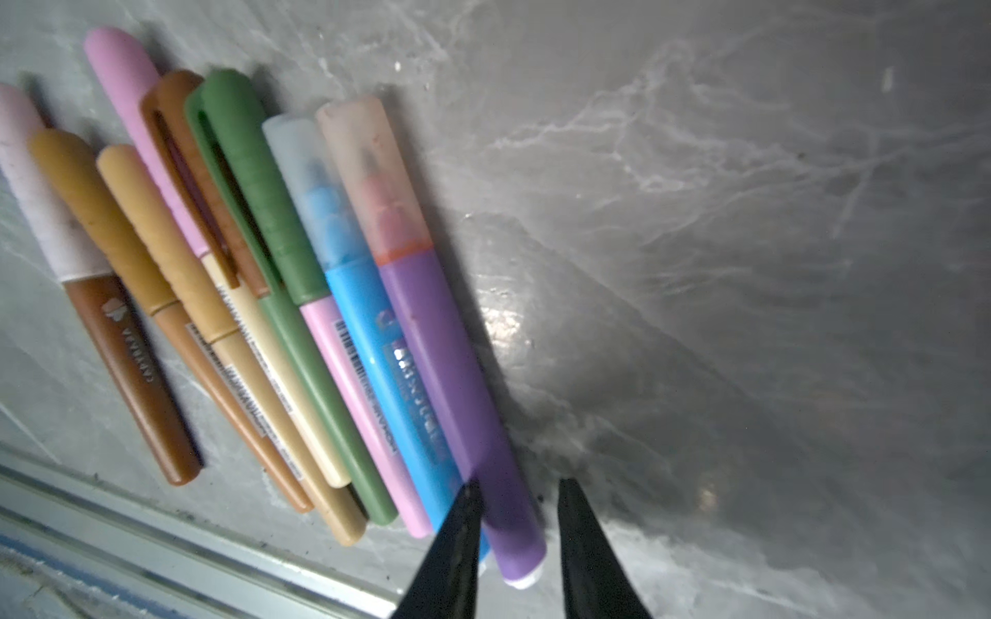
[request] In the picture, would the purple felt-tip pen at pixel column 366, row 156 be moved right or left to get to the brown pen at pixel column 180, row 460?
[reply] left
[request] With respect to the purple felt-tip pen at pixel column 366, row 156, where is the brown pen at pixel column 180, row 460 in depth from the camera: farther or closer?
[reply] farther
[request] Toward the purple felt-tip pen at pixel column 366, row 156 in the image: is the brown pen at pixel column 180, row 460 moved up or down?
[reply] up
